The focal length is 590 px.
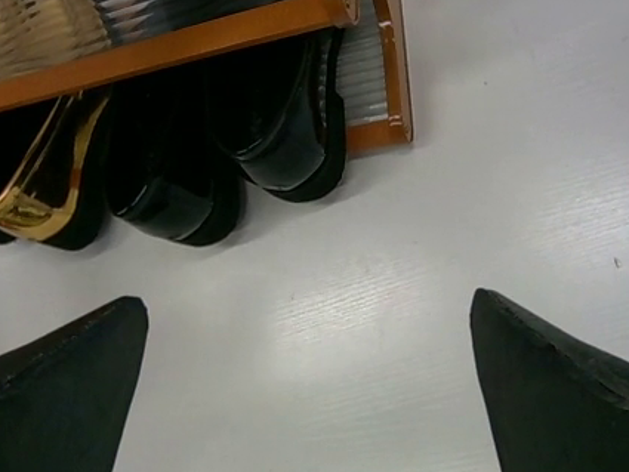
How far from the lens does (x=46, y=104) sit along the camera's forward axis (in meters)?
0.52

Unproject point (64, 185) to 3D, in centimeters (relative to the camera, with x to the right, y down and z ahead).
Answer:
(-22.3, -4.5, 52.5)

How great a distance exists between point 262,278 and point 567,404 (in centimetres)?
43.7

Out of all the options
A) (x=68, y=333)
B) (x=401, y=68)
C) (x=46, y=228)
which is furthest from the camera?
(x=46, y=228)

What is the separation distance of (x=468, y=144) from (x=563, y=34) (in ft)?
0.36

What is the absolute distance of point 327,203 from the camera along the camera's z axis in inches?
19.79

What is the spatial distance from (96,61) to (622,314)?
1.350 feet

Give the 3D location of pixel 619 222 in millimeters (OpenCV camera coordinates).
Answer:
(221, -10, 416)

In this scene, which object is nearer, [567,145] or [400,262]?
[567,145]

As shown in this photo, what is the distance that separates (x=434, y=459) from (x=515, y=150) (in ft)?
0.81

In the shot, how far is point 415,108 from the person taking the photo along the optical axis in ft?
1.58

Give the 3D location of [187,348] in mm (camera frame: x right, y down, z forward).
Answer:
(-117, 103, 542)

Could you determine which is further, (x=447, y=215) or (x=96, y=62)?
(x=447, y=215)

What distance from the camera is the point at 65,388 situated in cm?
10.6

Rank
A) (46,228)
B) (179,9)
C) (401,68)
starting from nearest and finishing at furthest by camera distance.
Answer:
(179,9)
(401,68)
(46,228)

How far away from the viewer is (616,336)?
1.341ft

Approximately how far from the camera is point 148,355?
21.95 inches

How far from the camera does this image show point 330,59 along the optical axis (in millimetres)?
458

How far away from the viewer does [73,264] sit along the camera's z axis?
0.60 metres

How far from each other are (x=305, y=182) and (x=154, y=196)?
0.11 metres

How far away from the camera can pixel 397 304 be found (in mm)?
471

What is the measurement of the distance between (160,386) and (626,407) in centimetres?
52.1

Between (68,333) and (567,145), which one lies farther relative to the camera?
(567,145)
